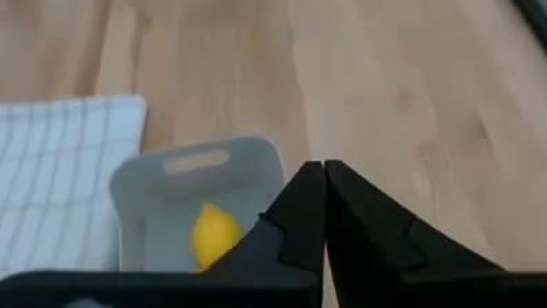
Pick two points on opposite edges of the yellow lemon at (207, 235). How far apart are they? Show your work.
Physical span ≈ 3.8 cm
Endpoints: (194, 249), (229, 214)
Span in pixels = √((229 - 194)² + (249 - 214)²) = 49 px
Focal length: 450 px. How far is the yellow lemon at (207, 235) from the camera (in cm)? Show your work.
Distance = focal length · physical span / span in pixels = 450 · 3.8 / 49 = 34.9 cm
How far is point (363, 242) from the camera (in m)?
0.069
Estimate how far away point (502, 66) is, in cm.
50.5
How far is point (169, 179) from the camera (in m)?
0.384
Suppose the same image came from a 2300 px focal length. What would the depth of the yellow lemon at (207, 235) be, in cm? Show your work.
Distance = focal length · physical span / span in pixels = 2300 · 3.8 / 49 = 178.4 cm
